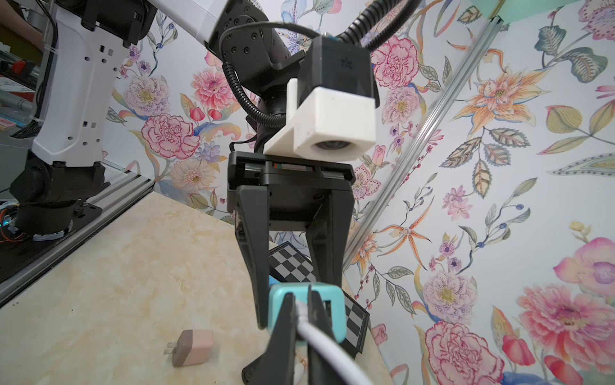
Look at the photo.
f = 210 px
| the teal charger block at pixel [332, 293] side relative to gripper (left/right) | right |
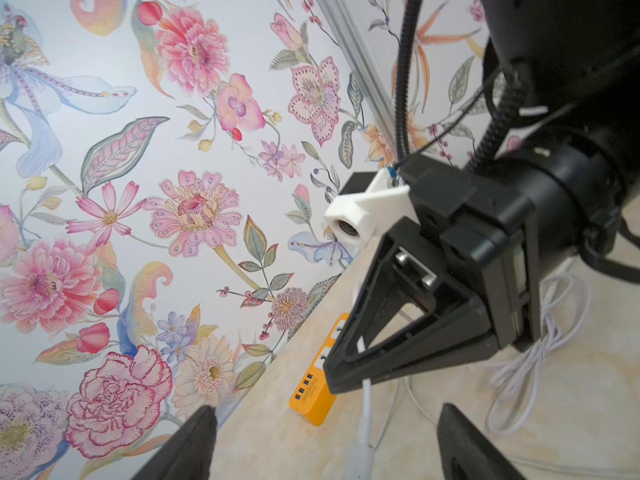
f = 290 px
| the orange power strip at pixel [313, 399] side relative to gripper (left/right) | left |
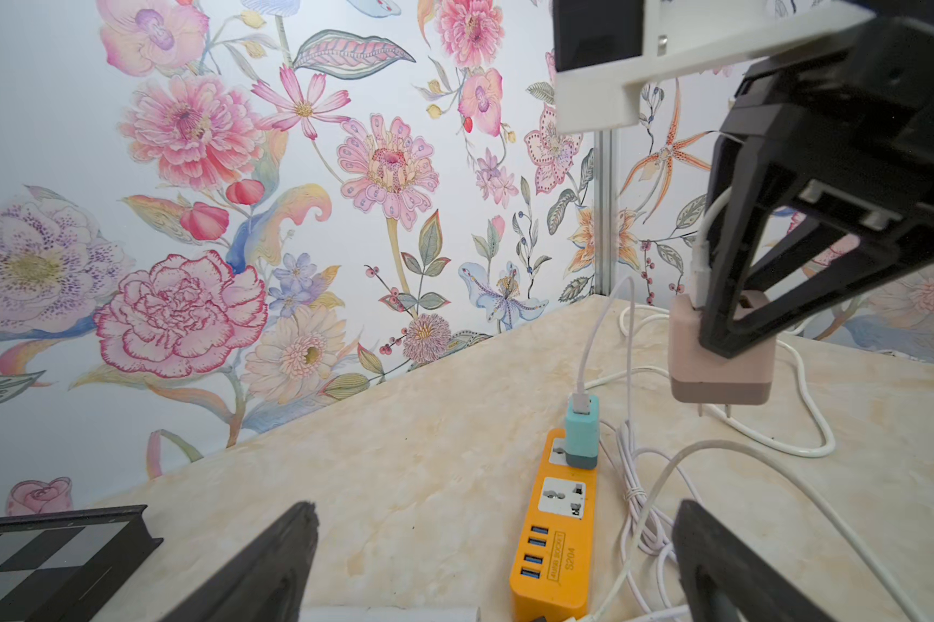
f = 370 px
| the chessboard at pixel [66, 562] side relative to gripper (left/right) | left |
